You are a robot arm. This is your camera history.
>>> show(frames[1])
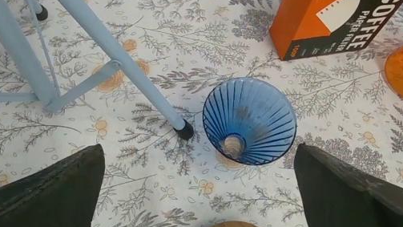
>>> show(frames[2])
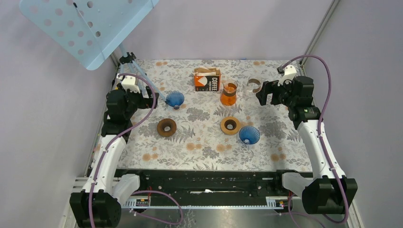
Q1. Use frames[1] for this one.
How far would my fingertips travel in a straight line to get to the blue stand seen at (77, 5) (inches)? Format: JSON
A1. {"value_in": 5.7}

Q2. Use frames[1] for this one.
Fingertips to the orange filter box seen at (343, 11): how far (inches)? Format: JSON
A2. {"value_in": 13.2}

